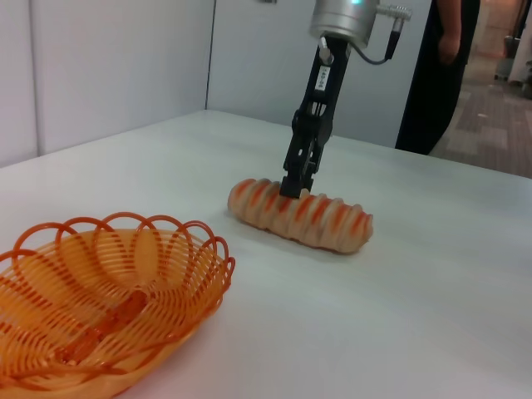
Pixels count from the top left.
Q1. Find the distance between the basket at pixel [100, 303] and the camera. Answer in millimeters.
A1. Looks like 352 millimeters.

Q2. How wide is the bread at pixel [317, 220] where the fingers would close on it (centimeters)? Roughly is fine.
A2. Looks like 5 centimeters.

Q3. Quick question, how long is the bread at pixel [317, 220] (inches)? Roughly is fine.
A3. It measures roughly 6 inches.

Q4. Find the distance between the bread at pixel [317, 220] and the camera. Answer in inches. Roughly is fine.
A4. It's 18 inches away.

